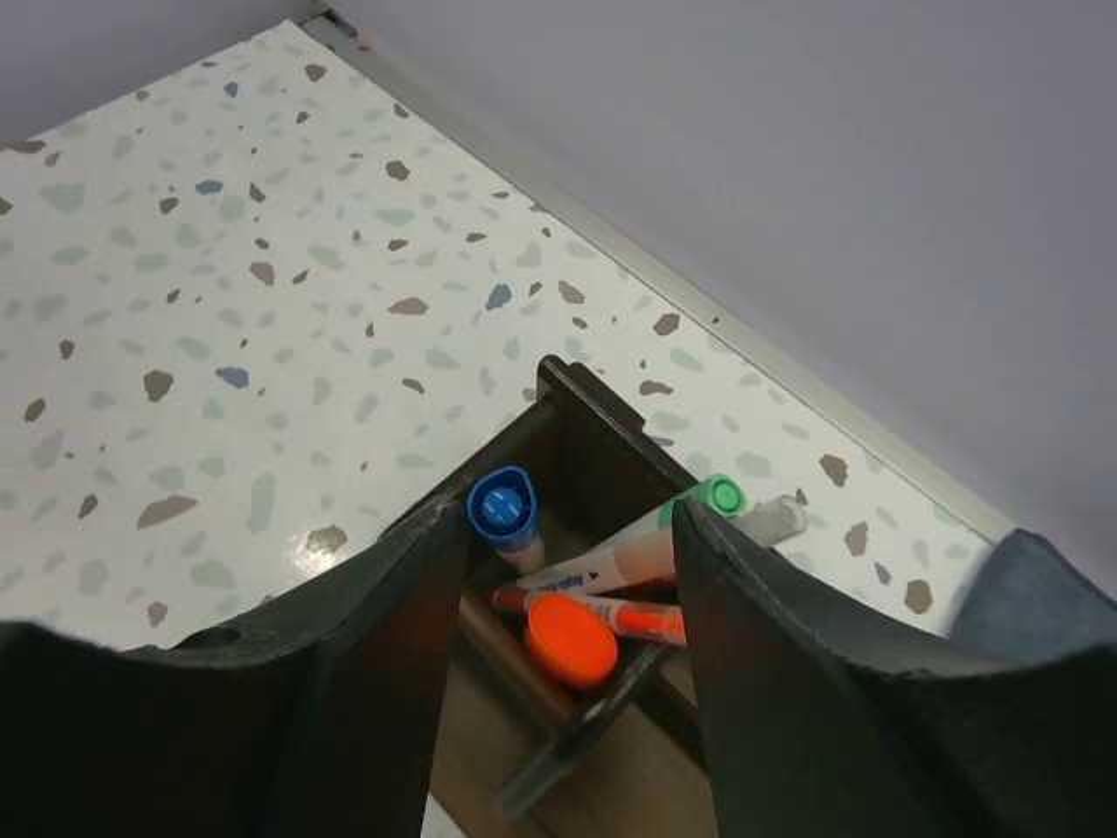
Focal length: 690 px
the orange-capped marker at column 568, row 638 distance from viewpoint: 18 cm
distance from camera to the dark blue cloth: 34 cm
